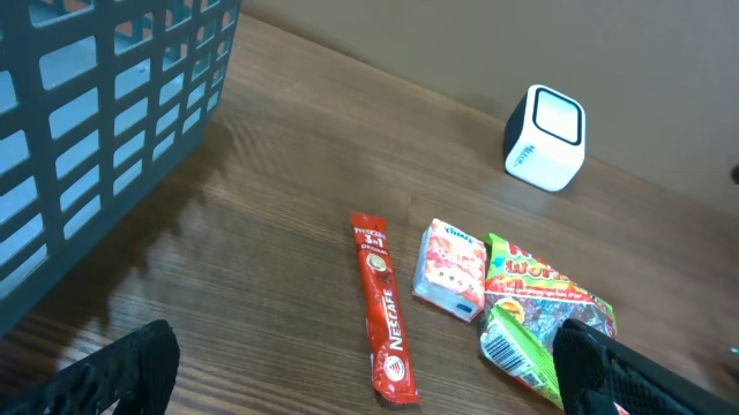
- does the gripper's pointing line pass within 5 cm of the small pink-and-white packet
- Nope
